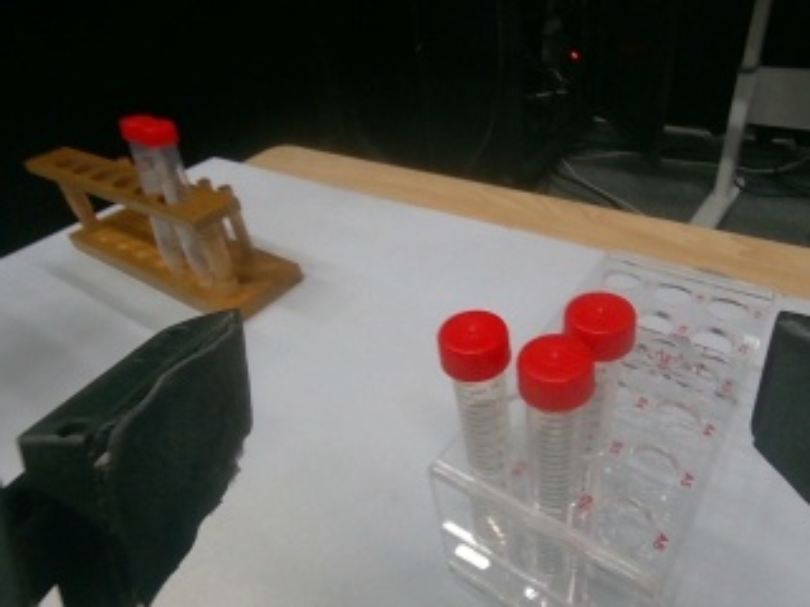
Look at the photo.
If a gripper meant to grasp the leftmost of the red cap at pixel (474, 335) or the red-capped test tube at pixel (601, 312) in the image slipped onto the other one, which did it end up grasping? the red-capped test tube
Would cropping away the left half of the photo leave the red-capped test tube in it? yes
